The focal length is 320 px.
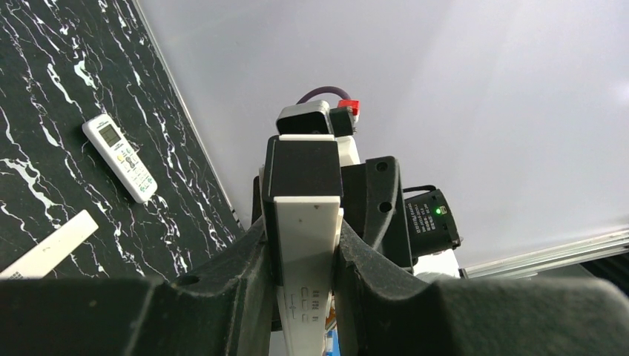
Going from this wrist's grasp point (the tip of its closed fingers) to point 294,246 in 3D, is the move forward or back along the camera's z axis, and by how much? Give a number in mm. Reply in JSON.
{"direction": "back", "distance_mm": 47}

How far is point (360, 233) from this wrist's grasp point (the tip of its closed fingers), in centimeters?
6.7

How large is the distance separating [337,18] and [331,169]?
683 mm

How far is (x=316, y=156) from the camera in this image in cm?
9.9

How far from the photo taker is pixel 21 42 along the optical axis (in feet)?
1.234

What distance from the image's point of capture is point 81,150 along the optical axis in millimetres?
411

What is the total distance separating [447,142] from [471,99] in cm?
10.6

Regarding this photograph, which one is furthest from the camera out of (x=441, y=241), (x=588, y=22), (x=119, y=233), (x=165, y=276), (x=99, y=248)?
(x=588, y=22)

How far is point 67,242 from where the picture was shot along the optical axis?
35.3 centimetres

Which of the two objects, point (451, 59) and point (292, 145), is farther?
point (451, 59)

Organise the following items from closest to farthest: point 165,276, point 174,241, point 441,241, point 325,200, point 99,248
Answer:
point 325,200 < point 441,241 < point 99,248 < point 165,276 < point 174,241

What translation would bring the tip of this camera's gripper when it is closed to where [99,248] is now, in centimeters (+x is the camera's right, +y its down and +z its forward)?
(-25.6, 6.6, 24.1)

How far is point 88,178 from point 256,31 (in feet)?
1.553

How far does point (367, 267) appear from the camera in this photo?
8.5cm

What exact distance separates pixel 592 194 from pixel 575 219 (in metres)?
0.069

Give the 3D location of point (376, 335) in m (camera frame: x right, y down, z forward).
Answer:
(0.012, 0.027, 0.057)

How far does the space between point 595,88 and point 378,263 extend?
862 mm

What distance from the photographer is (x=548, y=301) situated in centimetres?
3.2

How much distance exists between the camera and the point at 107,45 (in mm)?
521

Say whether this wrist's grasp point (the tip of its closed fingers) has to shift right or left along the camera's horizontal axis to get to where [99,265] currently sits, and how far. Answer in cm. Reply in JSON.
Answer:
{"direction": "left", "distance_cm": 25.1}

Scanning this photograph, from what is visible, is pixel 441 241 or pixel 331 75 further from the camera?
pixel 331 75

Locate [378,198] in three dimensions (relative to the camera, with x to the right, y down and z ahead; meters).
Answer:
(0.045, 0.011, 0.205)

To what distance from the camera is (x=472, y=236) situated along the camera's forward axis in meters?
0.821

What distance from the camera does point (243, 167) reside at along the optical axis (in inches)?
32.11

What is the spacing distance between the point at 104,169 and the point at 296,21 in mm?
488

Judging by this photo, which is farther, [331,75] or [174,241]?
[331,75]

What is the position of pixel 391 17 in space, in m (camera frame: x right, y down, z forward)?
(0.174, -0.345, 0.671)
